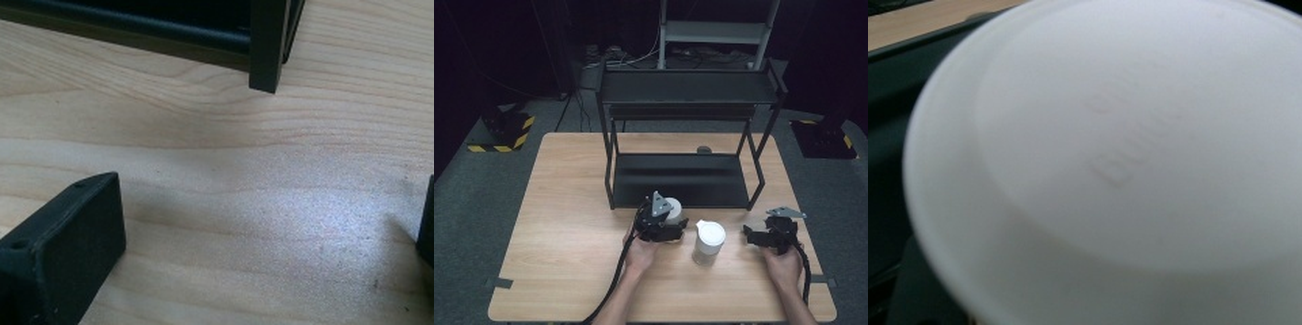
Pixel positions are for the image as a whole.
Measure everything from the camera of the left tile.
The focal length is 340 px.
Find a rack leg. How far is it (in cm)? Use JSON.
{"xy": [269, 31], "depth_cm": 12.3}
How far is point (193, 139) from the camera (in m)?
0.147
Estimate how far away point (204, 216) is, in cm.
13.3
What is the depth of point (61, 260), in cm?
6.6
